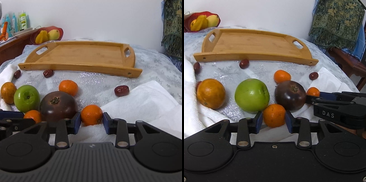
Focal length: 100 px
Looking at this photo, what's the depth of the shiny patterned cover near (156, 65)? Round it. Around 13 inches.
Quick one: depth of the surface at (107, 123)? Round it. That's 4 inches.
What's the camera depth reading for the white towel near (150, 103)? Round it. 7 inches or so.
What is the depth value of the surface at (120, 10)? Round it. It's about 21 inches away.
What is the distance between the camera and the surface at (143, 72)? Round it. About 11 inches from the camera.
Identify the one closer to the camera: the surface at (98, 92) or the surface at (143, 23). The surface at (98, 92) is nearer the lens.
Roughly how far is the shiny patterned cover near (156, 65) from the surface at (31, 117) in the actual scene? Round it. Close to 16 inches.
